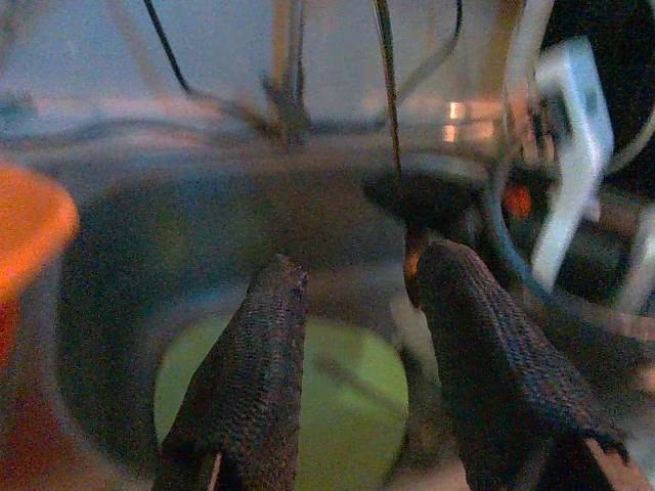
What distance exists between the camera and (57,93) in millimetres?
408

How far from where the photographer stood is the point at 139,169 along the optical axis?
0.389 meters

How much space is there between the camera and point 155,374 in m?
0.387

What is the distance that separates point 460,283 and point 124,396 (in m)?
0.355

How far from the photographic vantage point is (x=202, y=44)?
43.2 centimetres

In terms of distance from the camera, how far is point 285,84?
47.3 cm

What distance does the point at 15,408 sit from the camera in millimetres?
162

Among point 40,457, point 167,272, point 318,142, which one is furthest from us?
point 318,142

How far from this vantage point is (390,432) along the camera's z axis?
0.361 metres

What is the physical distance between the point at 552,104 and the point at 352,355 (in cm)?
32.7

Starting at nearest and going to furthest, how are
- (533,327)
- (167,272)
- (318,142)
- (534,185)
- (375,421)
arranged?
1. (533,327)
2. (534,185)
3. (375,421)
4. (167,272)
5. (318,142)

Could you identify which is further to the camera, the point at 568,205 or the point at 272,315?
the point at 568,205

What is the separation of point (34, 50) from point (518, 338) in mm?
483

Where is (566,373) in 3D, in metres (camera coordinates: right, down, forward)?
(0.035, 0.019, 0.061)

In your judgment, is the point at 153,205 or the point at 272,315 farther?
the point at 153,205

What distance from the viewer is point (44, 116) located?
1.338ft

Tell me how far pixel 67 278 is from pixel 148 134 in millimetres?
236

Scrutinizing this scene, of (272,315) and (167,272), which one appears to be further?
(167,272)

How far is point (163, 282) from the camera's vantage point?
43.2 centimetres

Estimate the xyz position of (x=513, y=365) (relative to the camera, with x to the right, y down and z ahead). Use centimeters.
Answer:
(2.8, 1.8, 6.2)

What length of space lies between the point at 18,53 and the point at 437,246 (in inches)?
17.98

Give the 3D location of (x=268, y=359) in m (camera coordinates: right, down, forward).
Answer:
(-0.010, 0.018, 0.065)

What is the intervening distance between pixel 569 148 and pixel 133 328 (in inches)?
15.37
